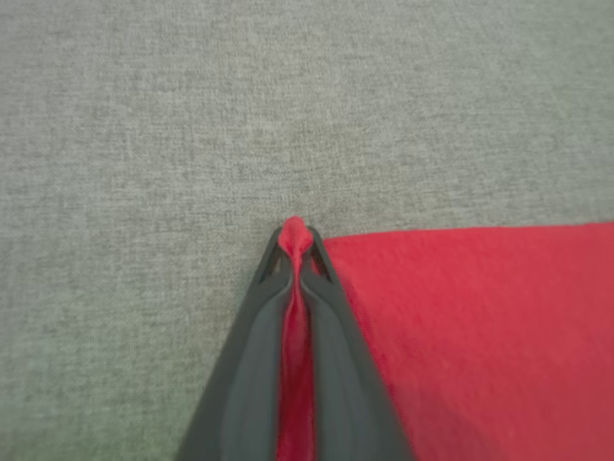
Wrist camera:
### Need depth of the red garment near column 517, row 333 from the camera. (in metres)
0.094 m.

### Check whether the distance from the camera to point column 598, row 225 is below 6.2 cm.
No.

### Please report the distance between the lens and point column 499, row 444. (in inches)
3.3 in.

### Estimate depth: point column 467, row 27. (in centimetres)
12.6 cm.

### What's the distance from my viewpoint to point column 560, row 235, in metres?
0.106 m.

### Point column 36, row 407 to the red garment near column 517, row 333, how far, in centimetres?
13.1 cm.

